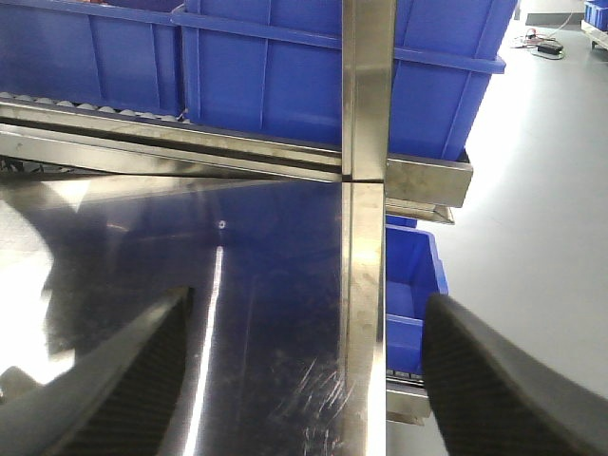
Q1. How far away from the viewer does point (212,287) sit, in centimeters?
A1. about 49.3 cm

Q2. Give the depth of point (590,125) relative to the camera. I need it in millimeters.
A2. about 2587 mm

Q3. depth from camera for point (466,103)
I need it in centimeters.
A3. about 69.1 cm

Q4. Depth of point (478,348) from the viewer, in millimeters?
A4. about 90 mm

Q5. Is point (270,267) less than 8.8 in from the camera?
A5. no

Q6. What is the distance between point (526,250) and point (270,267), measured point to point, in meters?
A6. about 1.486 m

